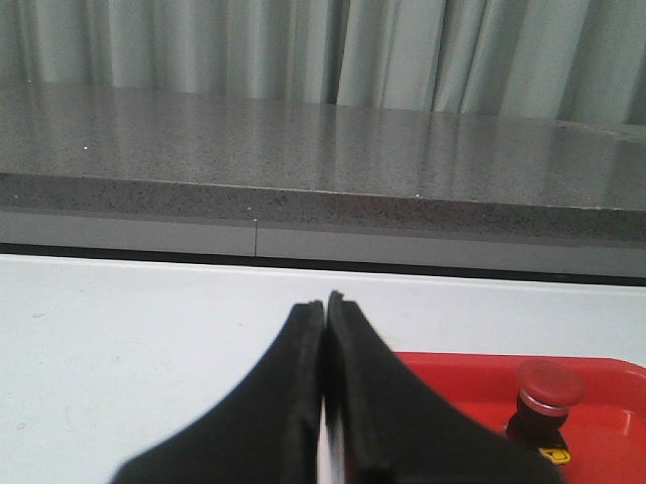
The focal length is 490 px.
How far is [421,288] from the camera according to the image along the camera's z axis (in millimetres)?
556

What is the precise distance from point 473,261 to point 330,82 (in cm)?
66.5

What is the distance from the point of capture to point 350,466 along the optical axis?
0.227ft

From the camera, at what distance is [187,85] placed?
1.12 metres

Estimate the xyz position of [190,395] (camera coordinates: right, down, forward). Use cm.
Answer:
(-10.1, 13.4, 37.8)

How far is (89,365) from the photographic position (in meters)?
0.40

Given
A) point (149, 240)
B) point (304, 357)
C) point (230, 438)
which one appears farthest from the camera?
point (149, 240)

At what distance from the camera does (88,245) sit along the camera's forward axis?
575mm

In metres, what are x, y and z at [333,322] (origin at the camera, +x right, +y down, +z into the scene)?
(0.002, 0.023, 0.109)

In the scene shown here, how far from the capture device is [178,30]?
1.05 m

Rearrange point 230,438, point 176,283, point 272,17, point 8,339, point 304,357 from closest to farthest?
point 230,438
point 304,357
point 8,339
point 176,283
point 272,17

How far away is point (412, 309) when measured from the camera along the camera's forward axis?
1.690 ft

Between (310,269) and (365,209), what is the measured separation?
0.343 feet

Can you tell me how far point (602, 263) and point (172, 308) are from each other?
1.614 feet

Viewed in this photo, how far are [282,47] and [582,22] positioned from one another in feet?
2.23

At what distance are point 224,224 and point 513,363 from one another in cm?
33.1

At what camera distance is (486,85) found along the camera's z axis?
1.15 meters

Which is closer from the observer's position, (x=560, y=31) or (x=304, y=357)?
(x=304, y=357)

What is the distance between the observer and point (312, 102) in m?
1.11

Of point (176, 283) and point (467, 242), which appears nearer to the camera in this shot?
point (176, 283)

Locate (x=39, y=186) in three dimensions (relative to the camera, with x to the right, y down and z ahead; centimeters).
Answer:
(-30.5, -3.6, 53.6)

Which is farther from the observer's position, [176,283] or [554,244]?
[554,244]

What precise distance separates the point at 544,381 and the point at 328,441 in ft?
0.79
